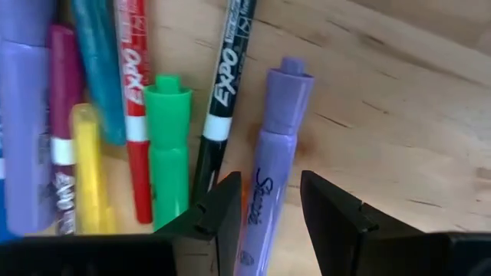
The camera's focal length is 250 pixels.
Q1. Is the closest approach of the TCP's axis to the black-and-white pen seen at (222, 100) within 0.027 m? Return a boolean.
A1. False

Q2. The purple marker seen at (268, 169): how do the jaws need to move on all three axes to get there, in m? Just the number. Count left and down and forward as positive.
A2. [0.003, -0.006, -0.002]

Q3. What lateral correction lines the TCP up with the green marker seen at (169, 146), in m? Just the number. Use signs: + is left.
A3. 0.044

